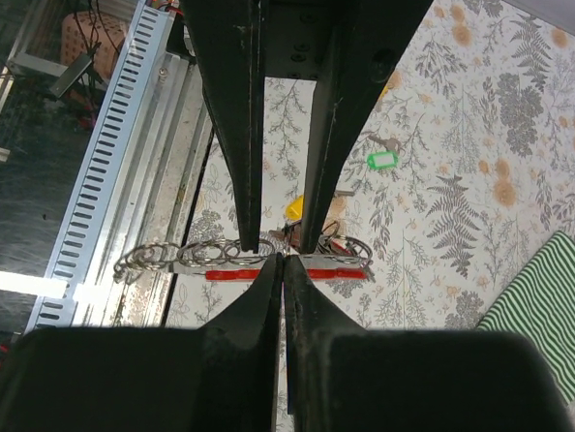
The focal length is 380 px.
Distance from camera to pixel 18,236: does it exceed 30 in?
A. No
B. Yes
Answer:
A
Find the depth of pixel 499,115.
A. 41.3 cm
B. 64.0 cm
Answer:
B
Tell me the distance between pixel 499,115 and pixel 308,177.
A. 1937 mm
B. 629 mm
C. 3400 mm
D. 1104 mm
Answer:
B
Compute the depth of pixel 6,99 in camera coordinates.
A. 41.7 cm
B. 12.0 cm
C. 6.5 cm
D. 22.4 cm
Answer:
A
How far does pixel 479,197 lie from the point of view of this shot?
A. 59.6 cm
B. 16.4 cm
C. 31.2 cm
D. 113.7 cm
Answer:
A
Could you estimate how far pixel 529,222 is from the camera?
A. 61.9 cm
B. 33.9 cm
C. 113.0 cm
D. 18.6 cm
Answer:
A
